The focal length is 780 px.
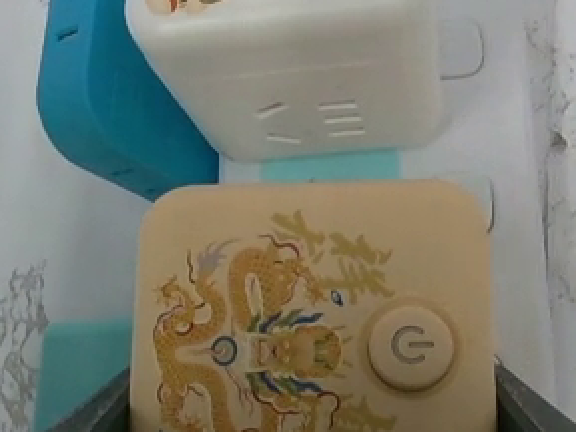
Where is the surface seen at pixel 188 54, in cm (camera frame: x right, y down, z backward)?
(-1.8, -3.0, -14.8)

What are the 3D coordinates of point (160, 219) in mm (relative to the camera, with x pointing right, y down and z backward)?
(-20, 1, -126)

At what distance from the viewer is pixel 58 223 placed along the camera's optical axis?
246 mm

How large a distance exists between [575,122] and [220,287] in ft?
0.441

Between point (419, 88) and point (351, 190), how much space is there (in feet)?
0.158

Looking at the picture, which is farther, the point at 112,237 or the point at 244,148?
the point at 112,237

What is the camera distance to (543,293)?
17.8 centimetres

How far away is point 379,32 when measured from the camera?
142 mm

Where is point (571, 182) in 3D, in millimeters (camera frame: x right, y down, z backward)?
(77, -9, -208)

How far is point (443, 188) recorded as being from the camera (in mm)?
121

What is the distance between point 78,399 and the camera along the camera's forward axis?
19.3cm

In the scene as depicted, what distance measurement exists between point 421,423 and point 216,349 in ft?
0.107

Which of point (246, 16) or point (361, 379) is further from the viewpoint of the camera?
point (246, 16)

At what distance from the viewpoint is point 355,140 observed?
0.598 feet

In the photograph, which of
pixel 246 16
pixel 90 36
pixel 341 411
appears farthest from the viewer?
pixel 90 36

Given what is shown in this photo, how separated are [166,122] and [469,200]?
8.9cm

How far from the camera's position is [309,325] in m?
0.116

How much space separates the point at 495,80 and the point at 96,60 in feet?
0.311

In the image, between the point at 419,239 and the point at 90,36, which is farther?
the point at 90,36

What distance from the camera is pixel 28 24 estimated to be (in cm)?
27.6

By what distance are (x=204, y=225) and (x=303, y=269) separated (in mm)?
18

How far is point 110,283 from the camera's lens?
23.4 centimetres

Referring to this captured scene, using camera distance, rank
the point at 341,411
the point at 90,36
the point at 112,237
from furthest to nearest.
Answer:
the point at 112,237, the point at 90,36, the point at 341,411
